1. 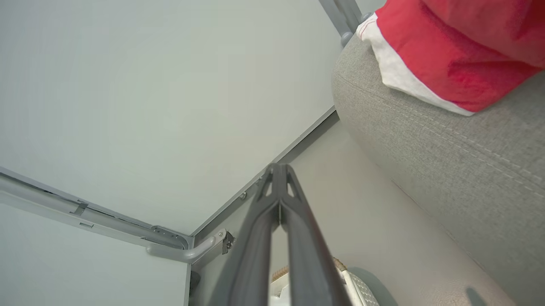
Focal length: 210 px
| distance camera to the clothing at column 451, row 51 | 0.144 metres |
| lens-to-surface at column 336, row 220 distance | 0.559 metres |
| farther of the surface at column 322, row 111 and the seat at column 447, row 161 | The surface at column 322, row 111 |
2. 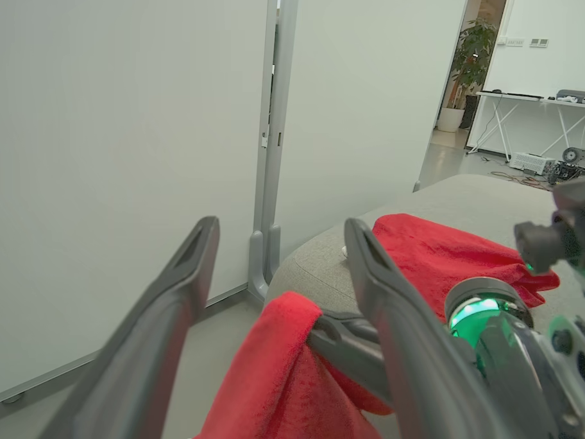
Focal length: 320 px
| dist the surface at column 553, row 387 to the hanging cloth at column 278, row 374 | 0.091 metres |
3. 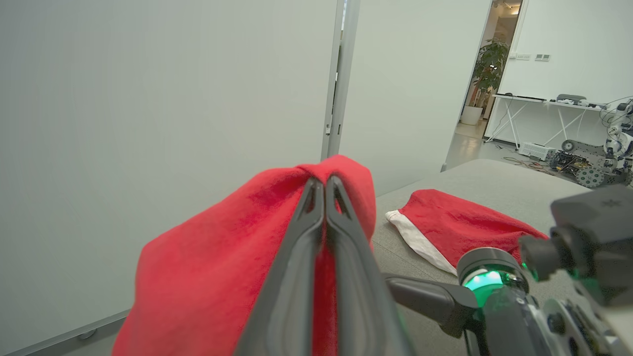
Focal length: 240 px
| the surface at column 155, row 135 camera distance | 0.473 metres |
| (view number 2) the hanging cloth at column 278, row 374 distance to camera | 0.116 metres |
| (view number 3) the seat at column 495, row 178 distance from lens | 0.841 metres |
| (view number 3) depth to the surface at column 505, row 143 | 3.555 metres |
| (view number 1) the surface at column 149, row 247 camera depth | 0.700 metres |
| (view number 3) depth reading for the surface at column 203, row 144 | 0.541 metres |
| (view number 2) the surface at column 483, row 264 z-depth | 0.427 metres |
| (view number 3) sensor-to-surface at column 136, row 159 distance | 0.464 metres |
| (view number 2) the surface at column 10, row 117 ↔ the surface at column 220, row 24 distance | 0.381 metres |
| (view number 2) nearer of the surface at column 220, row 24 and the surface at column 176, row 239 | The surface at column 220, row 24 |
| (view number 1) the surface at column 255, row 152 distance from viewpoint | 0.734 metres |
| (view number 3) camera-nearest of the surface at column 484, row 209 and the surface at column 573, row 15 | The surface at column 484, row 209 |
